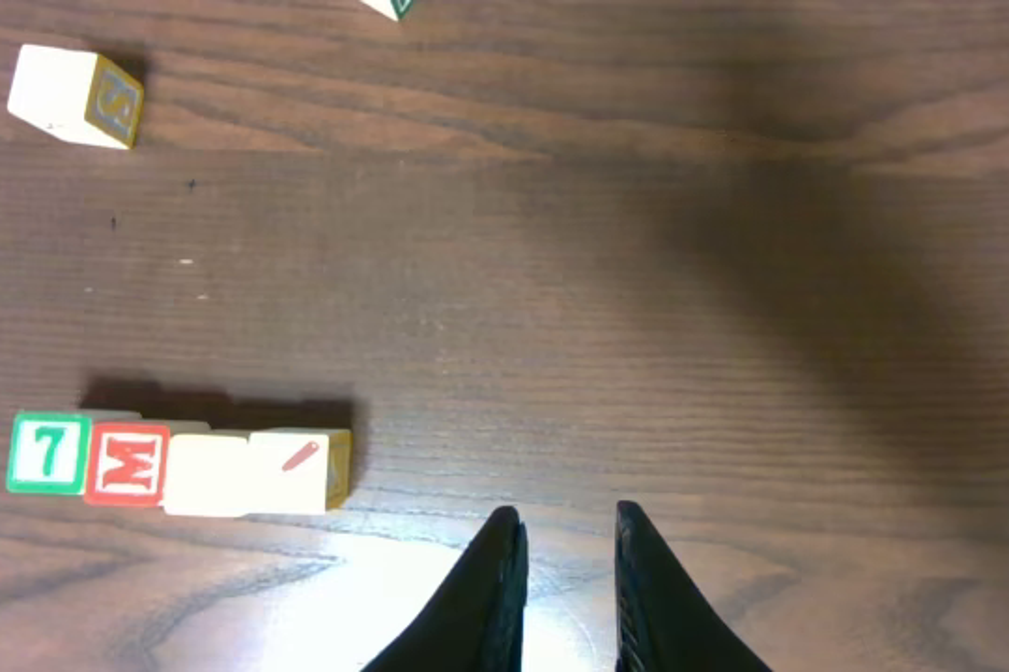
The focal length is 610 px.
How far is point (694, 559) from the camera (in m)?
0.259
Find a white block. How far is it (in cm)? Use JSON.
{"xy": [73, 94], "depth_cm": 24.0}
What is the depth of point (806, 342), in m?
0.270
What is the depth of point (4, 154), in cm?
26.8
